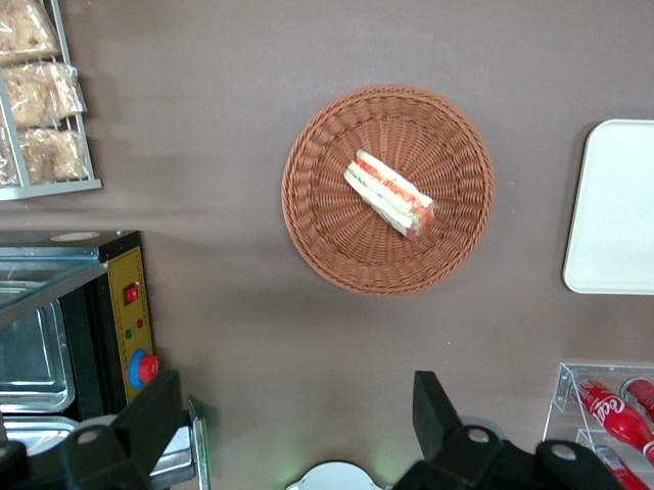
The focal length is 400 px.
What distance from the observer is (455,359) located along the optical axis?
2.195 ft

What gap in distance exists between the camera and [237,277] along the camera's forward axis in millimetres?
637

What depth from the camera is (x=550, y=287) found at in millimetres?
637

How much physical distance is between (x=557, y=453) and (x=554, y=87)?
0.61 metres

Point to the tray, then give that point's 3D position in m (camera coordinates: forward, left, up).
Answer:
(617, 203), at (0.602, -0.440, 0.071)

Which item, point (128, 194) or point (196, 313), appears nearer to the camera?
point (128, 194)

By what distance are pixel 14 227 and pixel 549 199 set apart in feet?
2.73

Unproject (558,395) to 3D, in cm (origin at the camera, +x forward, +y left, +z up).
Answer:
(68.3, -39.7, -25.2)

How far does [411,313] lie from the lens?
650 mm

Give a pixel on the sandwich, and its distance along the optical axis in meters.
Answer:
(390, 193), 0.499 meters

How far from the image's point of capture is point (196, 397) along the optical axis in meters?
0.69

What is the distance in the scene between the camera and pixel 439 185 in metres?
0.58

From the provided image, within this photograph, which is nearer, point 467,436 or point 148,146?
point 467,436

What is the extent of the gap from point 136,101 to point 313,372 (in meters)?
0.51

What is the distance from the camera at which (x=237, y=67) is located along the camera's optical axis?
56.2cm

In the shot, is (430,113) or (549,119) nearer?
(430,113)

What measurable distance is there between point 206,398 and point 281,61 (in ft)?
1.85

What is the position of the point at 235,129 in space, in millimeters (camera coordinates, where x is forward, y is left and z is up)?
(582, 139, 179)

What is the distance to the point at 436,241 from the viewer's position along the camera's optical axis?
0.60 metres
